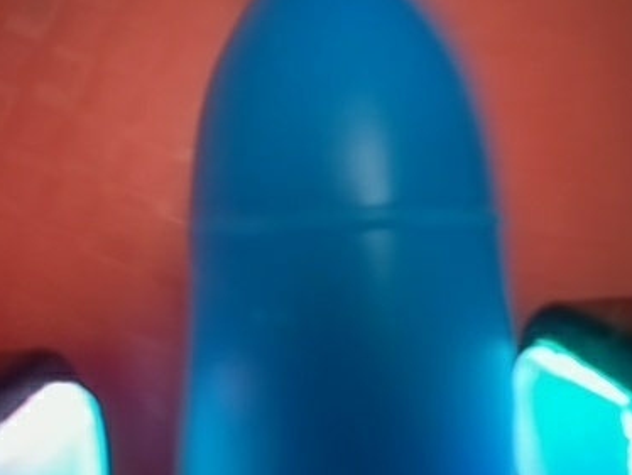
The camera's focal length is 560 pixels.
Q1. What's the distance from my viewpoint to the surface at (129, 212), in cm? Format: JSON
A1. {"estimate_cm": 8.8}

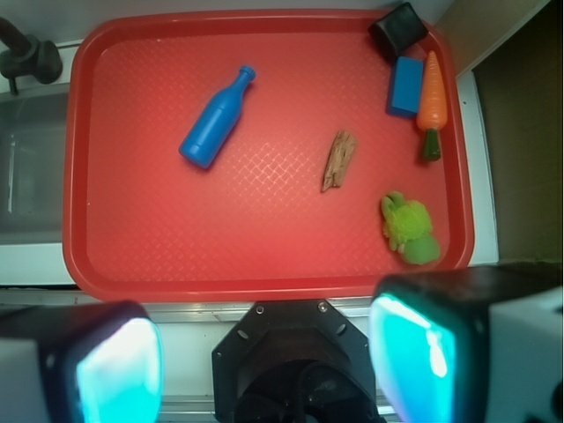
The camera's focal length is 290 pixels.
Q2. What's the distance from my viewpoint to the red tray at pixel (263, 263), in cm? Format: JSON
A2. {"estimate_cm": 29.8}

